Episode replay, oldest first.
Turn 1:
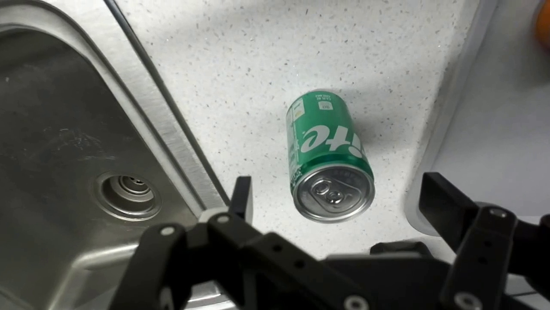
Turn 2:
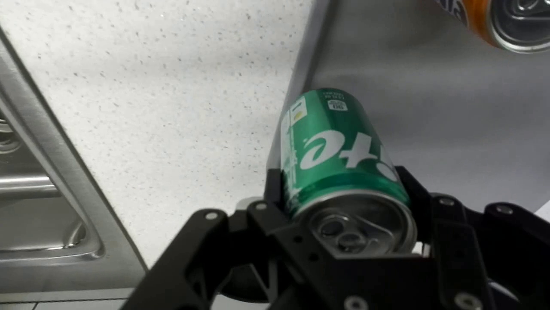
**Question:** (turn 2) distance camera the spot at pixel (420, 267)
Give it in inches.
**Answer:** 3.5

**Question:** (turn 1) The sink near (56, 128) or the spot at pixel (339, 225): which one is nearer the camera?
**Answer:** spot at pixel (339, 225)

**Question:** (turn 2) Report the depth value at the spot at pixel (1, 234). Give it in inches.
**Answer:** 16.9

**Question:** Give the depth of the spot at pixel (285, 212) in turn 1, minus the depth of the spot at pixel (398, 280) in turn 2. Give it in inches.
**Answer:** 11.2

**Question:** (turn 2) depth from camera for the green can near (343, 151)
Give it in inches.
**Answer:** 5.6

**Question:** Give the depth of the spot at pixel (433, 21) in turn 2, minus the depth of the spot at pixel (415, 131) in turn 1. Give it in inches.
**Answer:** -2.8

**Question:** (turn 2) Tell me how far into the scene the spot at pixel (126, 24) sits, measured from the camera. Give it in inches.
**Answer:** 9.2

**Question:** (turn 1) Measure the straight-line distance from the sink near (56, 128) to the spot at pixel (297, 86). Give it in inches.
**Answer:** 14.8

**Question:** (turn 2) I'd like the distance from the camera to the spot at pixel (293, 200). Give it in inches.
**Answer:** 5.3

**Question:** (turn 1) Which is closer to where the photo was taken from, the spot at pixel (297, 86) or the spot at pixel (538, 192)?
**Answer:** spot at pixel (297, 86)

